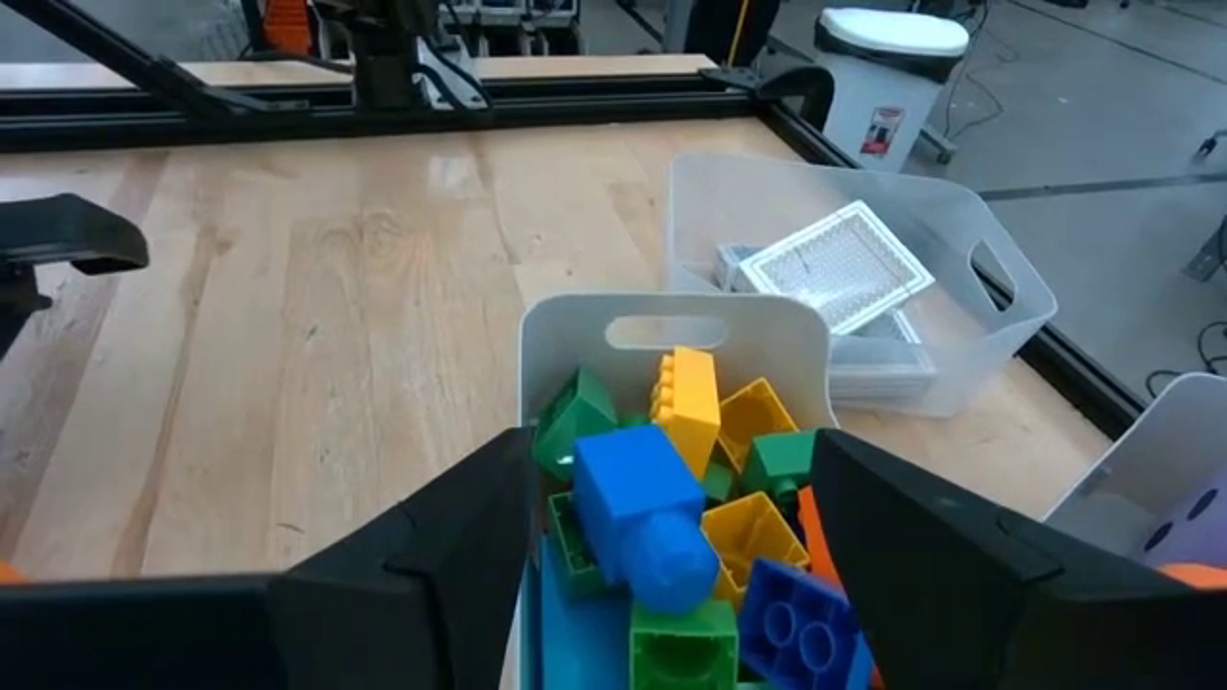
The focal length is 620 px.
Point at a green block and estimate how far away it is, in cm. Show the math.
Pixel: (683, 644)
Opposite edges: (631, 644), (737, 644)
Span in pixels = 737 - 631 = 106 px
Actual span ~ 2.9 cm
Distance = focal length * actual span / span in pixels = 620 * 2.9 / 106 = 17.0 cm
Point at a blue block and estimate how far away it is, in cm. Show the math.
Pixel: (637, 489)
Opposite edges: (624, 431), (664, 612)
Span in pixels = sqrt((664 - 624)**2 + (612 - 431)**2) = 185 px
Actual span ~ 5.9 cm
Distance = focal length * actual span / span in pixels = 620 * 5.9 / 185 = 19.8 cm
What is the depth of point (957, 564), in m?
0.068
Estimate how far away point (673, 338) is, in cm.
29.5
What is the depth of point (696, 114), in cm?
61.6
